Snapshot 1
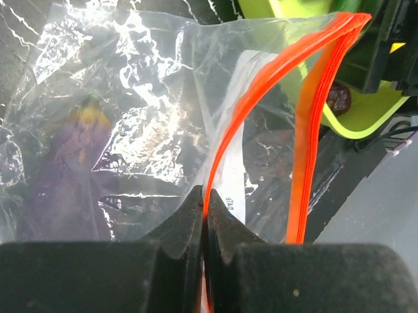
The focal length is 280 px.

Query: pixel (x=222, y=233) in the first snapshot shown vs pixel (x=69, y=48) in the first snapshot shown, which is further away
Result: Pixel (x=69, y=48) in the first snapshot shown.
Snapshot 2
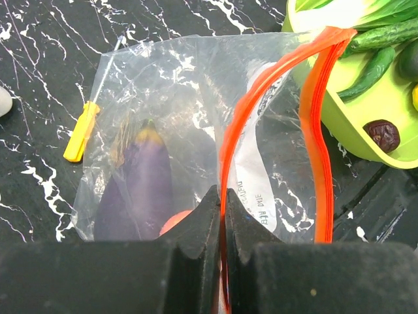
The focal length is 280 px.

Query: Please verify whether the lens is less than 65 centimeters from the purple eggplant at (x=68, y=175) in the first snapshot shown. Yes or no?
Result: Yes.
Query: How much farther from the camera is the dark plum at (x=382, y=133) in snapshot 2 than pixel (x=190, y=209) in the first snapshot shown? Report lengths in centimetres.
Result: 26.4 centimeters.
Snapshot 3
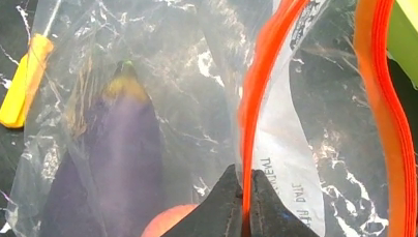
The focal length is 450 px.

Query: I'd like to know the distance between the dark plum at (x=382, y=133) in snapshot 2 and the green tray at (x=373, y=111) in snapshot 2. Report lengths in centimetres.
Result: 6.6 centimeters.
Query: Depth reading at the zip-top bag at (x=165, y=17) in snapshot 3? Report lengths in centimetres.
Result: 36.4 centimeters.
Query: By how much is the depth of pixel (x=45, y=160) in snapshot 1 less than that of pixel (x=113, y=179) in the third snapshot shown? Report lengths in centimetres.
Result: 7.0 centimeters.
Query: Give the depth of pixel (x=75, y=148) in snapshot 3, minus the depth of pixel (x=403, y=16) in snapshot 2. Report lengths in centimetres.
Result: -6.7 centimeters.
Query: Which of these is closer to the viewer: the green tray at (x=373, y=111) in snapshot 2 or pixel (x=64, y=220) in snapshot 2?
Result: Pixel (x=64, y=220) in snapshot 2.
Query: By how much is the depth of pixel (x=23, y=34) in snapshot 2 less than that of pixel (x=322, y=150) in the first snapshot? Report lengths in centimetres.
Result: 8.7 centimeters.
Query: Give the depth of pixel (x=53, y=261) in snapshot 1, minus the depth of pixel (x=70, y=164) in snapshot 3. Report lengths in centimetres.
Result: -30.1 centimeters.
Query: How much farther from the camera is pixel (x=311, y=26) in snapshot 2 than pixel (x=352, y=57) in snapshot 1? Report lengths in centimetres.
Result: 6.5 centimeters.
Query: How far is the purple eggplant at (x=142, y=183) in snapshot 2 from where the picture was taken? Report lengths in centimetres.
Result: 32.4 centimeters.
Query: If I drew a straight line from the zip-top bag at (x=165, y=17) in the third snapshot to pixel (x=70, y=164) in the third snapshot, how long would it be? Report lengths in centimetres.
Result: 13.5 centimeters.
